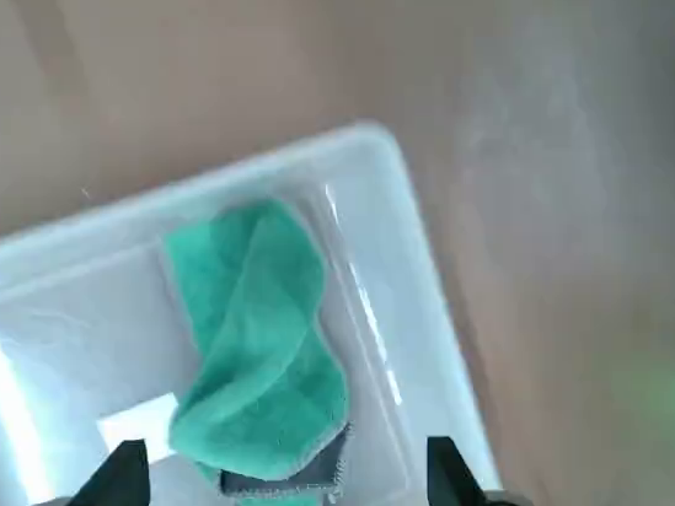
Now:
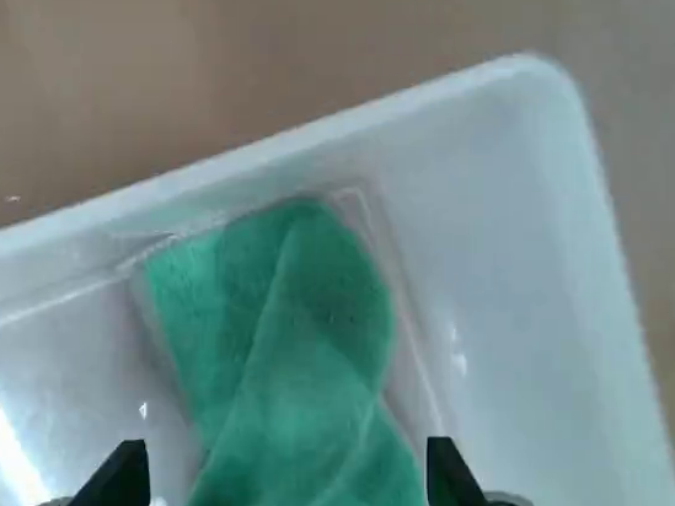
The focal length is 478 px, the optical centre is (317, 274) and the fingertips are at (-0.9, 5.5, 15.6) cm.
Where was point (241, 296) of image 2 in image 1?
[228, 261]
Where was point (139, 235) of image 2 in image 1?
[165, 220]
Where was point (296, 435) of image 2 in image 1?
[259, 345]
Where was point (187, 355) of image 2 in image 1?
[192, 299]
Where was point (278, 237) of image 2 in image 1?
[252, 224]
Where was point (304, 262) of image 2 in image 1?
[270, 240]
